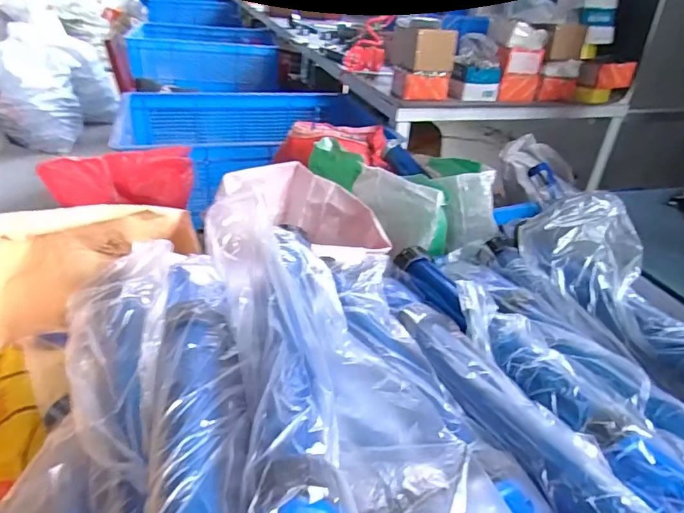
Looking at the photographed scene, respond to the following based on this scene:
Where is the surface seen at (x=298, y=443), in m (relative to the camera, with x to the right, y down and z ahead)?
(-0.032, 0.138, 0.363)

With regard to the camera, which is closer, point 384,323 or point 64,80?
point 384,323

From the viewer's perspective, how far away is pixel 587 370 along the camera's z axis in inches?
22.29

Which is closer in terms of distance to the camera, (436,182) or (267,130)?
(436,182)

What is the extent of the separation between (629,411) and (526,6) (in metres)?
1.520

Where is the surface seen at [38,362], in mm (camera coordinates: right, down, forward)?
(-332, 116, 538)

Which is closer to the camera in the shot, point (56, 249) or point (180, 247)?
point (56, 249)

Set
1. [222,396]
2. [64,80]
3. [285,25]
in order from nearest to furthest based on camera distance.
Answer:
1. [222,396]
2. [64,80]
3. [285,25]

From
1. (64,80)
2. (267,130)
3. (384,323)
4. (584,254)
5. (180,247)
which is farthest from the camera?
(64,80)

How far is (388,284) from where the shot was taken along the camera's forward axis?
0.732 metres

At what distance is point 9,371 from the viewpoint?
0.537 metres

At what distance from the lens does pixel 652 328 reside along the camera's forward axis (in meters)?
0.626

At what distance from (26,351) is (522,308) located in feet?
2.052

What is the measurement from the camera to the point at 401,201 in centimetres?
86.8

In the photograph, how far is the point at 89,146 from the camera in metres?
2.426

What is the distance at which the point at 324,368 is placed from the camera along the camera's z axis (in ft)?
1.467

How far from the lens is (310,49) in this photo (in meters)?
2.113

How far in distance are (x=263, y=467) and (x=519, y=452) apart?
245mm

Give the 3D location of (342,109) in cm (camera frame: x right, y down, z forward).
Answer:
(0.3, -50.3, 167.9)

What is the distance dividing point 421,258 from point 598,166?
57.55 inches

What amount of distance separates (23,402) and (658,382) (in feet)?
2.391

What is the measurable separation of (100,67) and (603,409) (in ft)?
9.042

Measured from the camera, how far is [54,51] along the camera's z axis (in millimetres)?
2268
